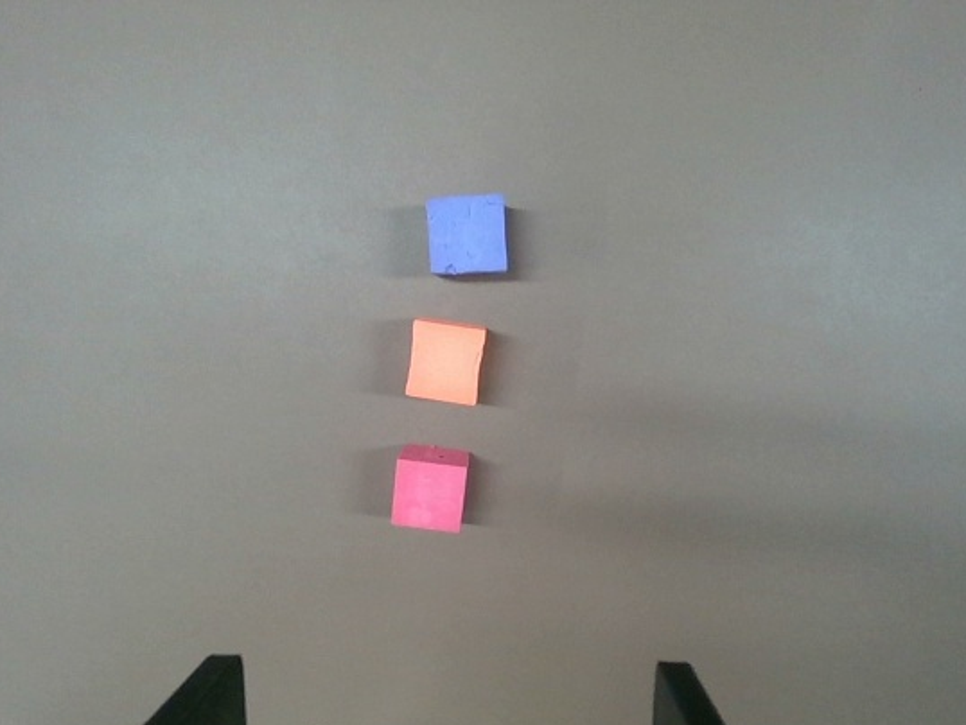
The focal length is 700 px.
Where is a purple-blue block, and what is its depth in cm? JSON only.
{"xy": [465, 225], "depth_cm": 55.1}
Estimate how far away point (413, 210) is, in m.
0.604
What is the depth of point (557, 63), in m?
0.581
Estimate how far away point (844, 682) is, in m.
0.697
